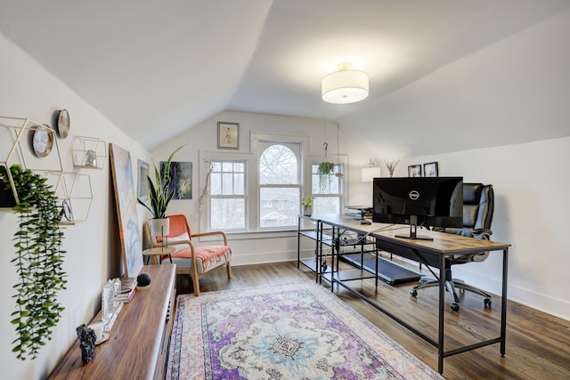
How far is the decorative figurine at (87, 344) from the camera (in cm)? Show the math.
Opposite edges: (83, 324), (90, 361)
Real span ≈ 16.3 cm
Apparent span = sqrt((90 - 83)^2 + (361 - 324)^2) = 38 px
Focal length ≈ 280 px
Depth = focal length * real span / apparent span = 280 * 16.3 / 38 = 120.1 cm
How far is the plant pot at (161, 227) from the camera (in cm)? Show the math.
Opposite edges: (151, 227), (169, 227)
Real span ≈ 18.5 cm
Apparent span = 169 - 151 = 18 px
Depth = focal length * real span / apparent span = 280 * 18.5 / 18 = 287.8 cm
